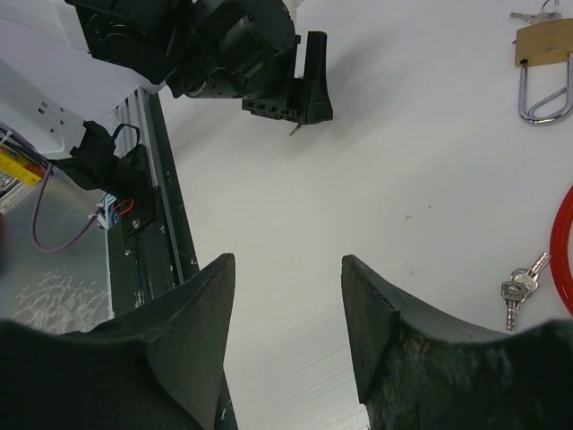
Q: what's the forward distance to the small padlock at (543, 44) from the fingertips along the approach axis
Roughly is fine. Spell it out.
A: Twenty-nine centimetres
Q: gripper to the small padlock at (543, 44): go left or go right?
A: Right
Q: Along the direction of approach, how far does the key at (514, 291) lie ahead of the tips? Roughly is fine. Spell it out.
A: Six centimetres
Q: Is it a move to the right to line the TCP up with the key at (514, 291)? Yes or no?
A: Yes
